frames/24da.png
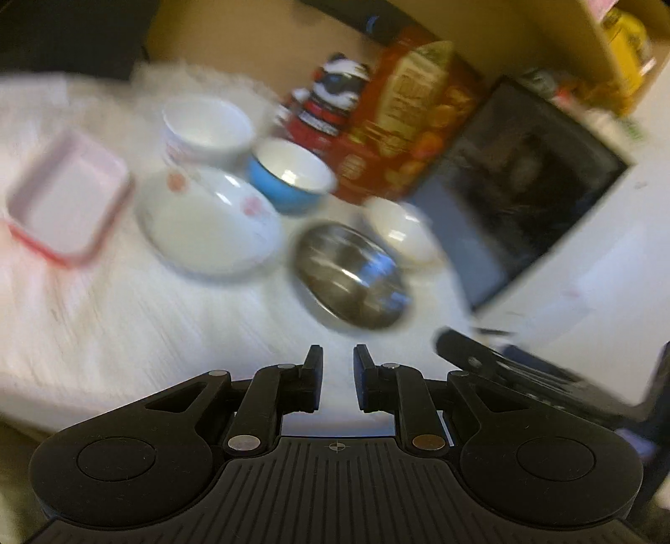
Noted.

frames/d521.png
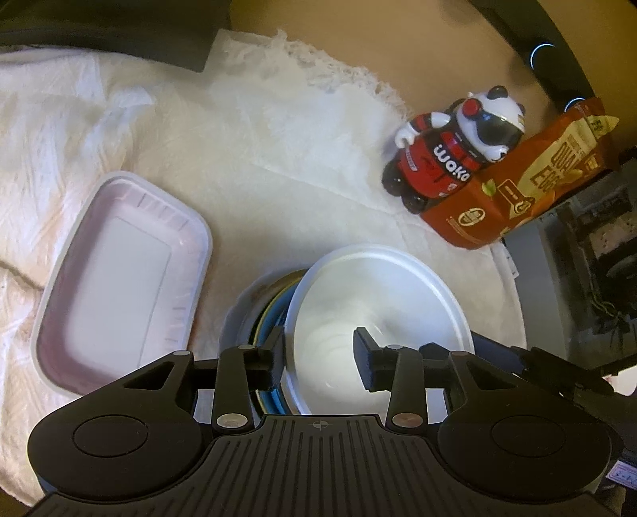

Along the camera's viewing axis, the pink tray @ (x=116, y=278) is 8.2 inches out.
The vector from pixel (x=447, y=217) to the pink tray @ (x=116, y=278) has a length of 18.3 inches.
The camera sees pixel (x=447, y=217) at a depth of 18.1 inches.
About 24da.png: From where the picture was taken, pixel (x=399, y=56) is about 16.5 inches away.
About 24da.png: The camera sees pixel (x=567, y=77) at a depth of 18.5 inches.
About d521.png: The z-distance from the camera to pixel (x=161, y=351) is 8.5 inches.
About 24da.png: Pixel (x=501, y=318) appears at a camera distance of 20.9 inches.
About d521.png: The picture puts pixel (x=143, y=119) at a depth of 8.8 inches.
